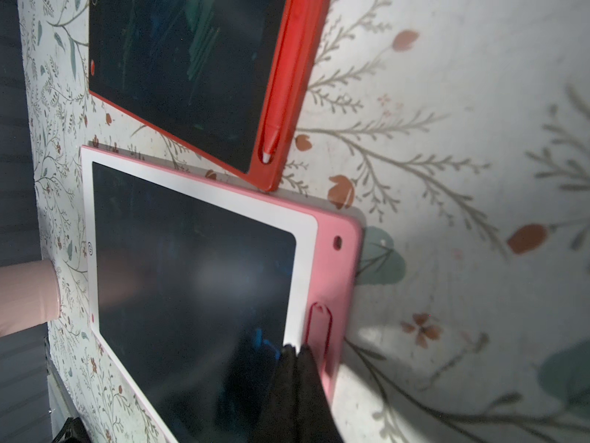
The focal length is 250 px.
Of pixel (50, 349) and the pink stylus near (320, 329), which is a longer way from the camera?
Pixel (50, 349)
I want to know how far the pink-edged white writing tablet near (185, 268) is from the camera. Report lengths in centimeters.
Around 14.6 centimeters
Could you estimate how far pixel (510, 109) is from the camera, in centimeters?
Around 6.0 centimeters
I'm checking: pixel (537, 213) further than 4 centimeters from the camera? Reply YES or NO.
YES
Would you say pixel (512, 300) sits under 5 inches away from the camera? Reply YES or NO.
YES
